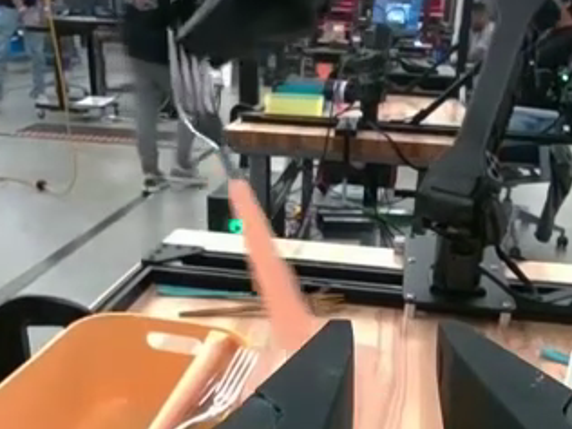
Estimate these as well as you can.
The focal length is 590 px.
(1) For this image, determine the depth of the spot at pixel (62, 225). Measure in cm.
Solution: 337.4 cm.
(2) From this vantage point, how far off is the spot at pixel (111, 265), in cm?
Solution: 289.0 cm.
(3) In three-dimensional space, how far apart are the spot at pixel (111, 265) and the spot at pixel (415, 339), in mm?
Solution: 2482 mm.
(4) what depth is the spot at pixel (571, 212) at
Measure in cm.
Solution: 342.4 cm.
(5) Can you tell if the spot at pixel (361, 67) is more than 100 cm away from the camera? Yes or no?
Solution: Yes.
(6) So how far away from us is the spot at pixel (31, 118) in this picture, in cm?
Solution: 562.0 cm.
